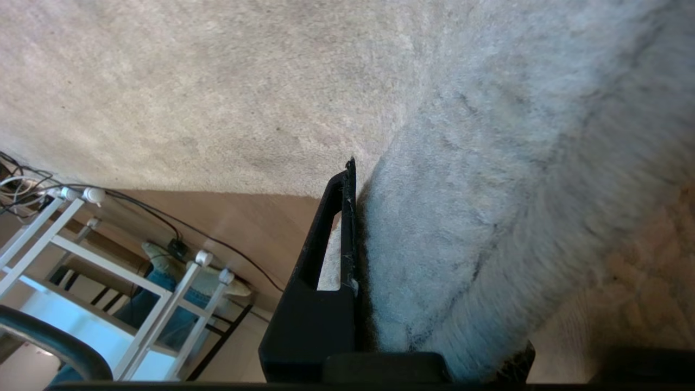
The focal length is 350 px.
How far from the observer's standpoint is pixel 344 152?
1.170 ft

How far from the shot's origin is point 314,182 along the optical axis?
0.439 meters

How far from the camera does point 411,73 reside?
0.812ft

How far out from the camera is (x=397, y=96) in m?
0.272

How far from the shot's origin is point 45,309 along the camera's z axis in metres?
1.389

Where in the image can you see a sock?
[162, 261]

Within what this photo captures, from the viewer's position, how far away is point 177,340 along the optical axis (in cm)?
146.0

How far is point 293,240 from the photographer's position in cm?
70.6

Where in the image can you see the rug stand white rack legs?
(178, 301)

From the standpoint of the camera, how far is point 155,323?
49.41 inches
